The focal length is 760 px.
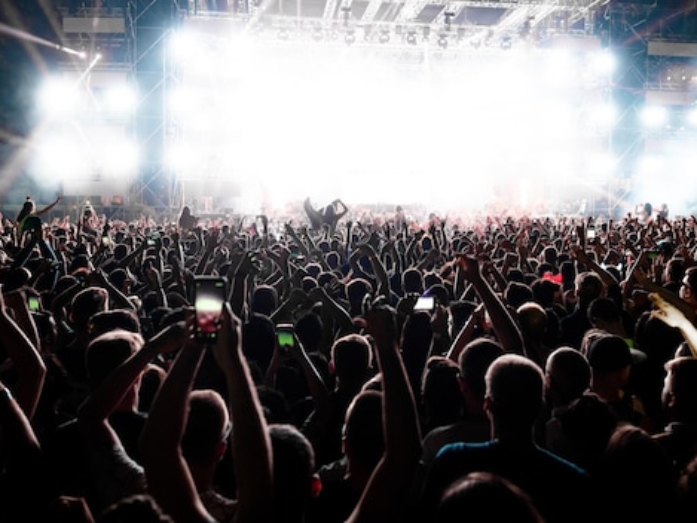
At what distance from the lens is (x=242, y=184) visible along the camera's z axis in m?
34.3

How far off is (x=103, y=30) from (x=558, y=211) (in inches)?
840

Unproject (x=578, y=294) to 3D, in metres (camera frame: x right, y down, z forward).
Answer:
(1.90, 0.28, 6.27)

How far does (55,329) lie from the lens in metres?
5.67

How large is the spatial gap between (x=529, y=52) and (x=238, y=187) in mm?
13925

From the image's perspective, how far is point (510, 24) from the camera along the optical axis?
106 feet

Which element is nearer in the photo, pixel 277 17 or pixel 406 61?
pixel 277 17

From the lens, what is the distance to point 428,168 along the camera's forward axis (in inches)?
1414

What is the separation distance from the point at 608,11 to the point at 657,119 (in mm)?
6145

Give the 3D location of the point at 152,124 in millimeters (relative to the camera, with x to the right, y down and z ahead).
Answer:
(-7190, -5039, 27909)

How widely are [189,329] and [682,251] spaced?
8.11 metres

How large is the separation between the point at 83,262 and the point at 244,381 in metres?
6.85

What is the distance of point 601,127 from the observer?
33.5m

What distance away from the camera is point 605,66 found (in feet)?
107

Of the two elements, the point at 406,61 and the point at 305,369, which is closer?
the point at 305,369

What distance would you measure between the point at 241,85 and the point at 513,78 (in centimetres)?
1178

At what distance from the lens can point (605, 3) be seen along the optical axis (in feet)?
102

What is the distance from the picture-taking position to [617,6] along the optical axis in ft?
106

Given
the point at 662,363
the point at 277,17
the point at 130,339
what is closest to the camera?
the point at 130,339

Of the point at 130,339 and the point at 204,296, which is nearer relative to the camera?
the point at 204,296

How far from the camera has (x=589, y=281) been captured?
6.21 metres

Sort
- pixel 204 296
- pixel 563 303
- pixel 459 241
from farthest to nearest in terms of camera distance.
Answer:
pixel 459 241 → pixel 563 303 → pixel 204 296

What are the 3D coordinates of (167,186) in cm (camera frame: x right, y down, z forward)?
(-657, -272, 2761)
